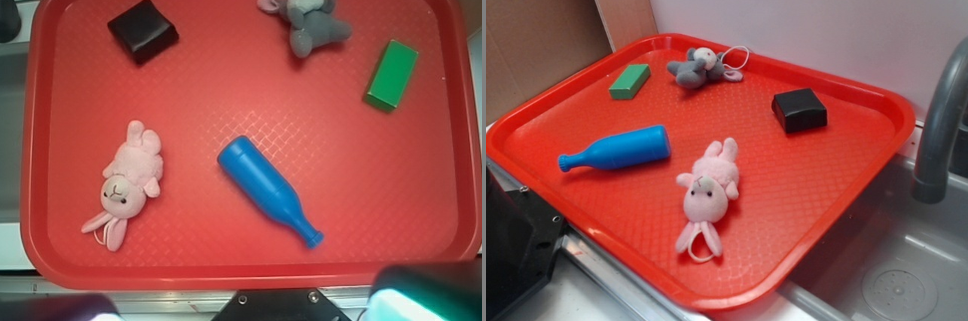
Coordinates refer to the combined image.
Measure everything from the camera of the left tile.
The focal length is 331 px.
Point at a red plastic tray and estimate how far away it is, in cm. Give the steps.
Pixel: (427, 213)
Endpoints: (24, 129), (475, 119)
Size in pixels = √((475 − 24)² + (129 − 119)²) = 451 px
Real size ≈ 41.8 cm
Depth = focal length × real size / size in pixels = 331 × 41.8 / 451 = 30.7 cm
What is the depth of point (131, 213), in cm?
27.8
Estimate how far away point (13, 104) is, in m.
0.306
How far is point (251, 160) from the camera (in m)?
0.270
